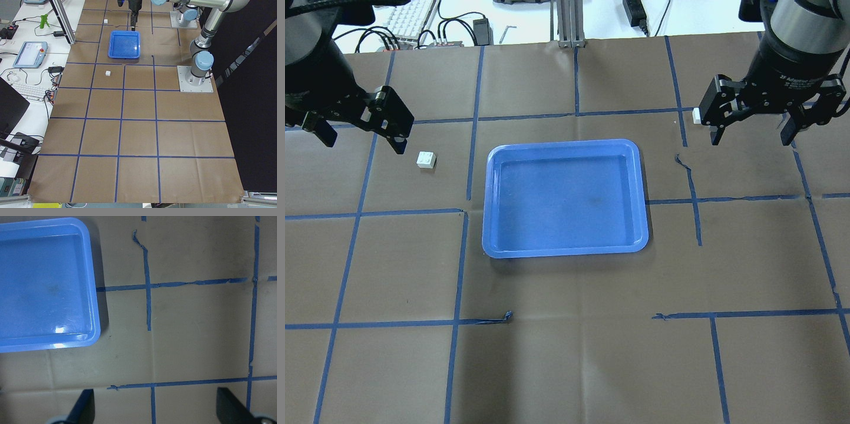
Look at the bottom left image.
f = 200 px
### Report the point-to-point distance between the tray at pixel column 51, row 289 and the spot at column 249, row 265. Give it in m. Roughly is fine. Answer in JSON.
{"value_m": 0.44}

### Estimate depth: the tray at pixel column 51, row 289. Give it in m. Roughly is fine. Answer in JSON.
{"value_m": 0.45}

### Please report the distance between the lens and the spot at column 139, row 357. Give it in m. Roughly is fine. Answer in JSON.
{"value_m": 0.48}

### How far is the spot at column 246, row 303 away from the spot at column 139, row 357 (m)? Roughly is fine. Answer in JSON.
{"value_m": 0.28}

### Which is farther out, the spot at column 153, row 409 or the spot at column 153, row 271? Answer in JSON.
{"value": "spot at column 153, row 409"}

